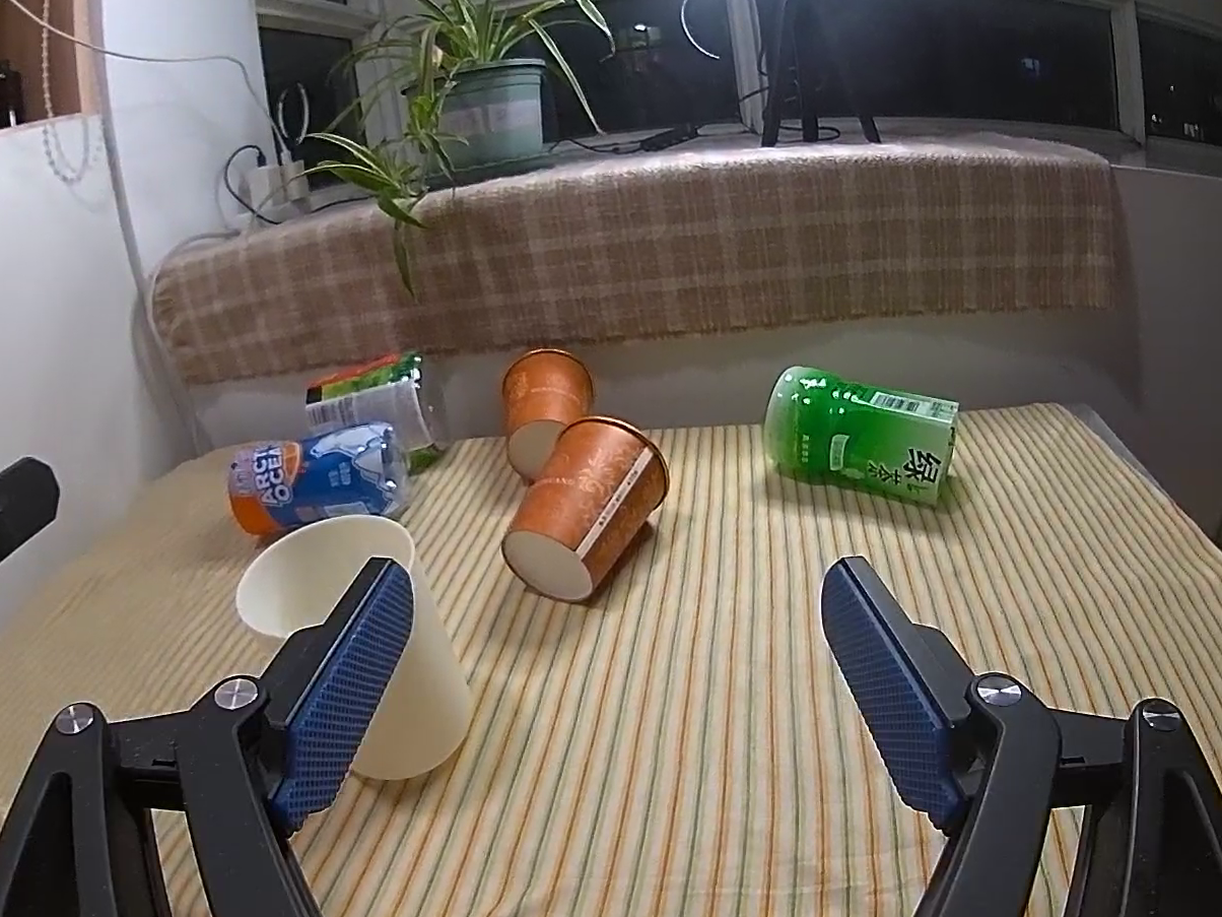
[request] Drawing a vertical divider line midway between the green bottle at (829,430) and the white paper cup at (293,585), which side of it is the white paper cup at (293,585) on, right or left?
[reply] left
[request] In the image, which direction should the green bottle at (829,430) be nudged to increase its distance from the white paper cup at (293,585), right or left?
[reply] right
